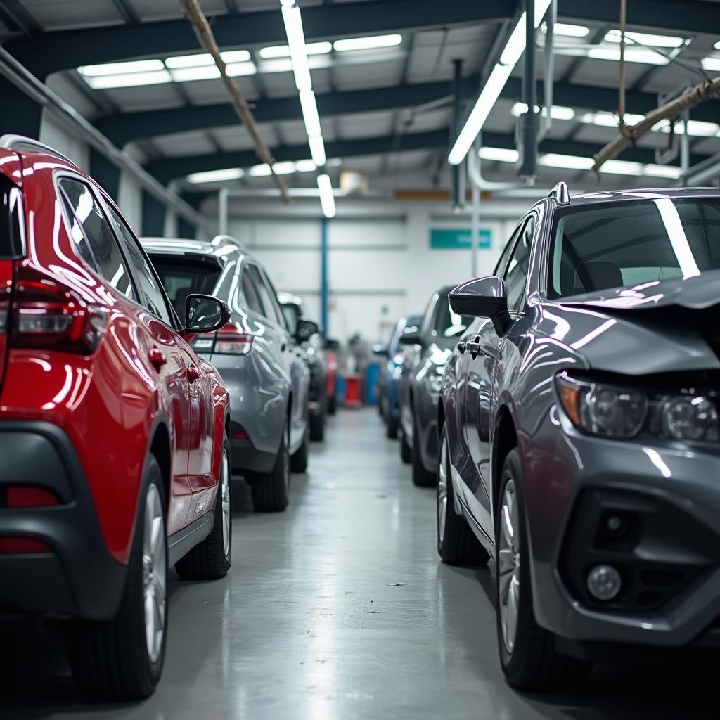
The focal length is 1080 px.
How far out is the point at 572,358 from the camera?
283 cm

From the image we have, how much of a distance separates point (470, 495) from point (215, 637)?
1142 mm

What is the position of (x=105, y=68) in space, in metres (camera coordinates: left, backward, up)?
(3.69, -15.59, 4.22)

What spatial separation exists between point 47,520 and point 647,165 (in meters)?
23.7

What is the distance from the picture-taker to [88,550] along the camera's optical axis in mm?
2588

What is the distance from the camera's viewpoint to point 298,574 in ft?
17.4

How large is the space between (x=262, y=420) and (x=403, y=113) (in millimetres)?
16803

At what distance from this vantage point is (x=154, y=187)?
21.3m

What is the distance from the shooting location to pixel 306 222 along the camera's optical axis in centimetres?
2933

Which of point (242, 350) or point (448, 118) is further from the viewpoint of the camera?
point (448, 118)

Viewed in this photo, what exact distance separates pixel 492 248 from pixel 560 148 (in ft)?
18.7

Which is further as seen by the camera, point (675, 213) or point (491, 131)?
point (491, 131)

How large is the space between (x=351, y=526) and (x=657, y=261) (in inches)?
139

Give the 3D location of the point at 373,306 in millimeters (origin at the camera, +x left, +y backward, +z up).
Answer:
(-355, -29344, 1448)

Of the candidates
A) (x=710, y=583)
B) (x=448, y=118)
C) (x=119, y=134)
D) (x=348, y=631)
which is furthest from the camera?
(x=448, y=118)

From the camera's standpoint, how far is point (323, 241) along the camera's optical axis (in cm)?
2917

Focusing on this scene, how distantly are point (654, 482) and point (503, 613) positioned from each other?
3.22 feet

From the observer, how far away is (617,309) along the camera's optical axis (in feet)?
9.62

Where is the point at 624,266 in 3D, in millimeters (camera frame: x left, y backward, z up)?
(-951, -3875, 336)

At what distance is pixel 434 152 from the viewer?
88.3 feet

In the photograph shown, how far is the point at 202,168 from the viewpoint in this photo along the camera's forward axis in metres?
22.9

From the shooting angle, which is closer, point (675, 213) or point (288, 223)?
point (675, 213)

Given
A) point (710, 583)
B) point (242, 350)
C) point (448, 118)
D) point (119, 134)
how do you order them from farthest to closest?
point (448, 118) → point (119, 134) → point (242, 350) → point (710, 583)
